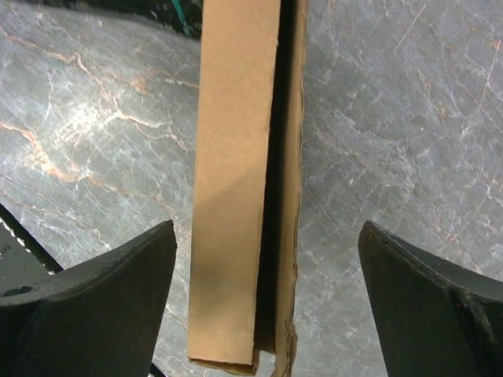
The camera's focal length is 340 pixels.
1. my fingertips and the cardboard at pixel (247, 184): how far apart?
About 1.0 inches.
